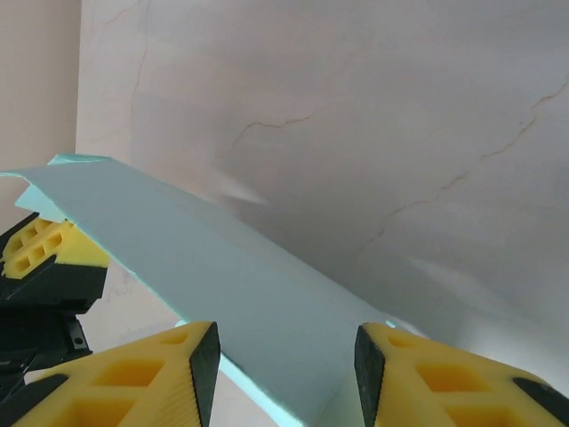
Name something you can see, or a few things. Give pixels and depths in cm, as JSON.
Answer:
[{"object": "raised mint panel", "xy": [223, 268], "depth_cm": 14.8}]

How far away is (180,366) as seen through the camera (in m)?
0.07

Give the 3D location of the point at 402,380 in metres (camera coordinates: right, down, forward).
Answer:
(0.022, 0.030, 0.063)

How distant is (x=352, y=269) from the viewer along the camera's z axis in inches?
10.38

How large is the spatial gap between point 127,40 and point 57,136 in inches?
10.29

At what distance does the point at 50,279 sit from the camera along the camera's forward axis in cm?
21.6

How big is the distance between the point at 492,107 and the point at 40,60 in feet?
2.16

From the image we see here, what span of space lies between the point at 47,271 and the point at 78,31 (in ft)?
1.83

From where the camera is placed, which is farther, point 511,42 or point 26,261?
point 26,261

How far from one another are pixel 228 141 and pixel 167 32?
16.7 cm

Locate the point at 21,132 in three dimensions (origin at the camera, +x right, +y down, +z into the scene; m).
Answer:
(-0.429, -0.132, 0.568)

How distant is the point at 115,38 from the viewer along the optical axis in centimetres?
47.6

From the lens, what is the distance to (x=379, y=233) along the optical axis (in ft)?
0.81

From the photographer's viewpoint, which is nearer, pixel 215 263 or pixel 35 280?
pixel 215 263

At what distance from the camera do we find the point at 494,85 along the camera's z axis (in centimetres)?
19.8

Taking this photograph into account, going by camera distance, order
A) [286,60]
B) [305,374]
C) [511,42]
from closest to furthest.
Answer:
[305,374] → [511,42] → [286,60]

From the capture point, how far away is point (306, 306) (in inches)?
5.40

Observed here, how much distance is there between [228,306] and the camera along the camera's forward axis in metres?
0.13
